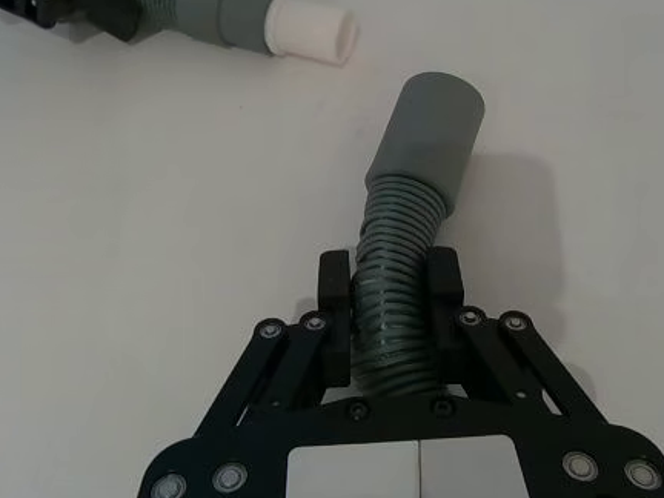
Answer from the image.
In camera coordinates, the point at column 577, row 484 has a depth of 10.0 centimetres.
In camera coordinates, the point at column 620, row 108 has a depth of 19.0 centimetres.
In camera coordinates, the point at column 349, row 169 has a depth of 19.3 centimetres.
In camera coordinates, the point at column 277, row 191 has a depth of 19.3 centimetres.
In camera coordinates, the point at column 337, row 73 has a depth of 21.1 centimetres.
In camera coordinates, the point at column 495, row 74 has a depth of 20.1 centimetres.
